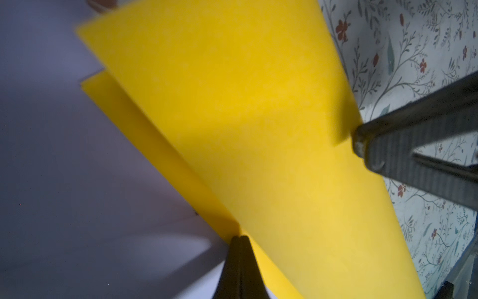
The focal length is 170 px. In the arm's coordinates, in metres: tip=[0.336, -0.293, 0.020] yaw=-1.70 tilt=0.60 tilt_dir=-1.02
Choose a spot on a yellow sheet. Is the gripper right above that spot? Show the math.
Yellow sheet: at (229, 71)
Spot straight below the gripper: (236, 240)
Offset right in the picture ≈ -0.016 m
Offset up in the picture ≈ 0.079 m
Picture right, in the arm's axes = (cos(yaw), sin(yaw)) = (cos(-1.70), sin(-1.70)) = (-0.129, -0.992)
Picture up, in the arm's axes = (-sin(yaw), cos(yaw)) = (0.992, -0.129)
Move = offset right · picture right + offset up · picture up = -0.016 · (-0.129, -0.992) + 0.079 · (0.992, -0.129) = (0.080, 0.006) m
Target = tip + move = (0.336, -0.293) + (0.080, 0.006) = (0.416, -0.287) m
Length of the move = √(0.080² + 0.006²) = 0.080 m
Lined up (within 0.02 m)? 0.080 ≥ 0.02, so no
